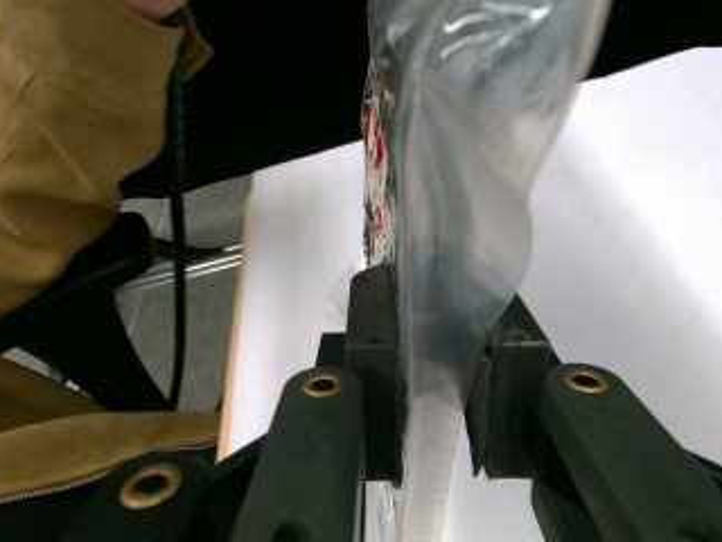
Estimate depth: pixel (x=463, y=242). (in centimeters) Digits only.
7.4
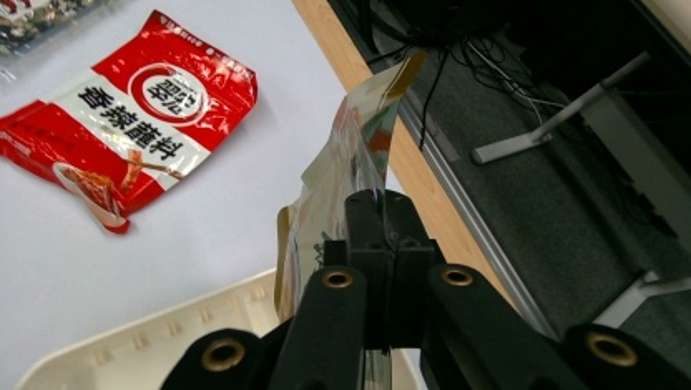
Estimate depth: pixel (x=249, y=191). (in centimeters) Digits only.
37.6
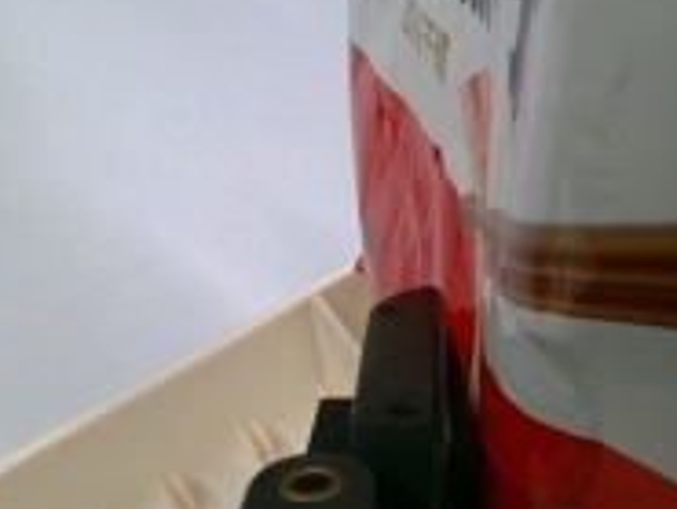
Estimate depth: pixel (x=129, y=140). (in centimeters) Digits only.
33.2
